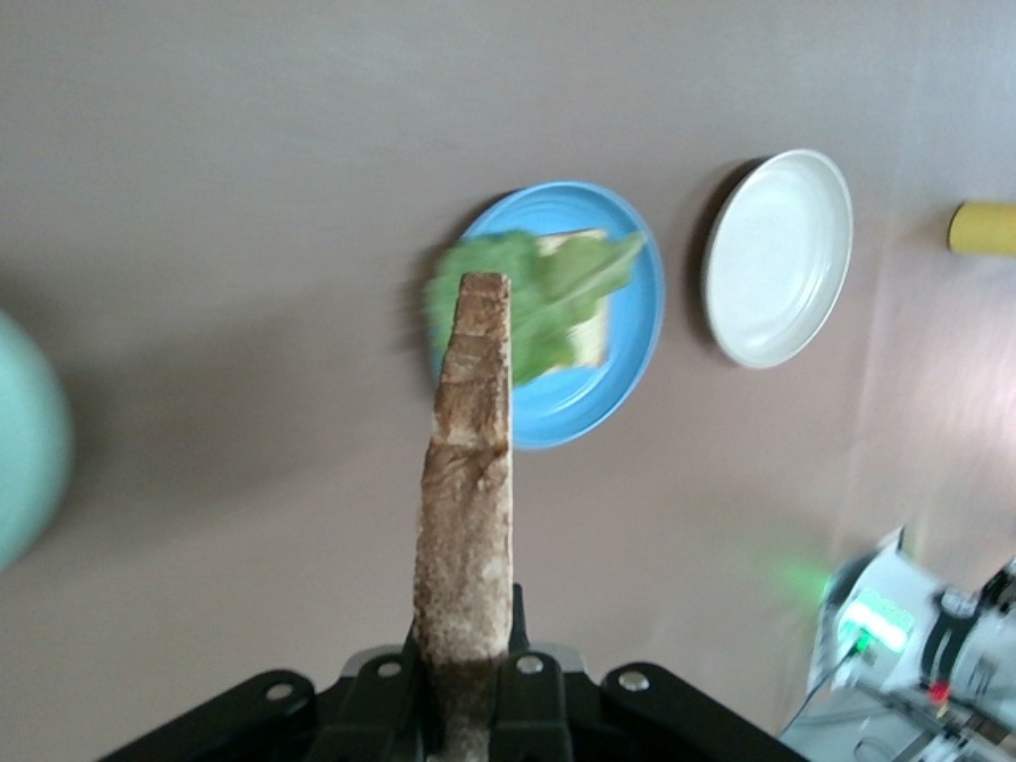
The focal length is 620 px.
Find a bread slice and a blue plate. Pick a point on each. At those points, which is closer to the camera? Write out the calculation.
Bread slice: at (464, 543), depth ≈ 11.8 cm
Blue plate: at (565, 404), depth ≈ 50.2 cm
Depths: 11.8 < 50.2
Closer to the camera: bread slice
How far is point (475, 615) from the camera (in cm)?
11.5
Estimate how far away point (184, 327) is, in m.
0.35
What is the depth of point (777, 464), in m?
0.70
